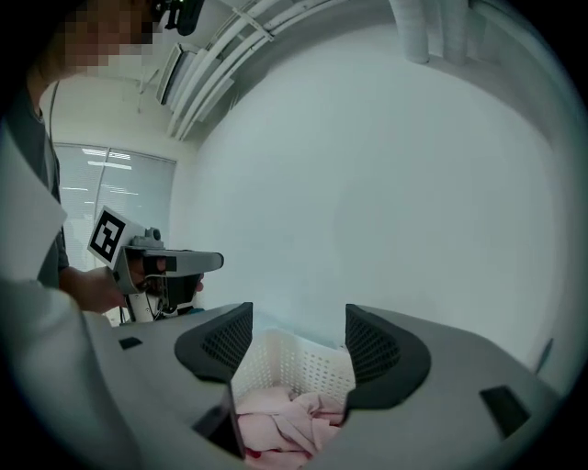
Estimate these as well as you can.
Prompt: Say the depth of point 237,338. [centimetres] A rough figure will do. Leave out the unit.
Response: 7

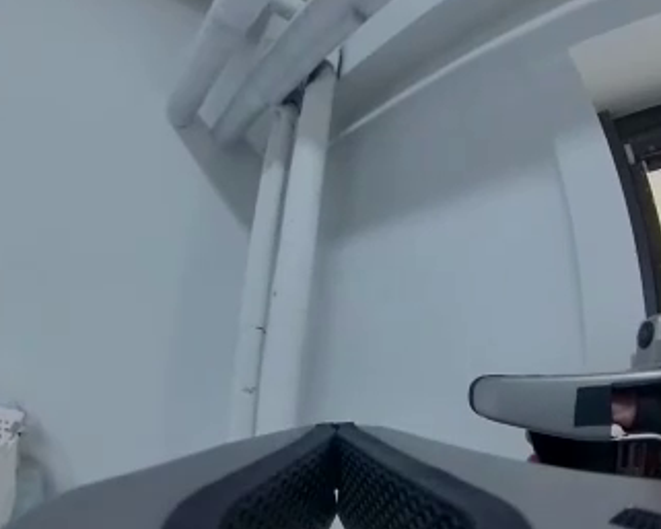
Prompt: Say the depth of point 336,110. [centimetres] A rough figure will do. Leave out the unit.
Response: 102

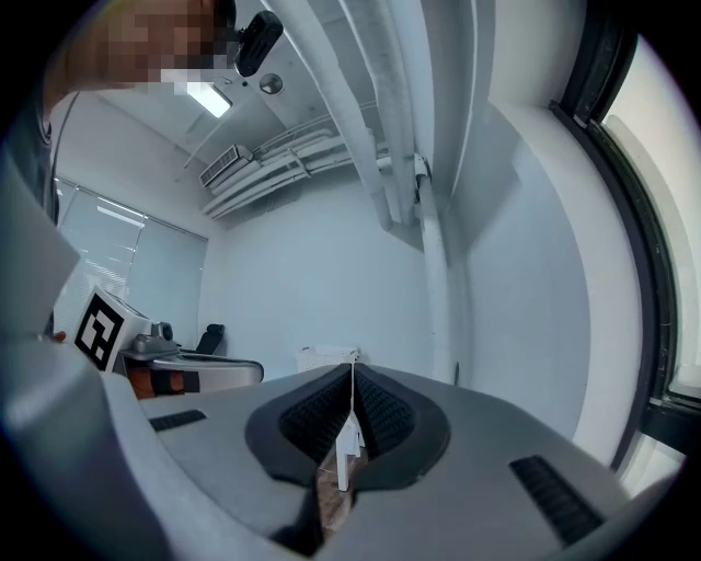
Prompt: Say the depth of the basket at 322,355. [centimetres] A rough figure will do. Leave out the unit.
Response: 103

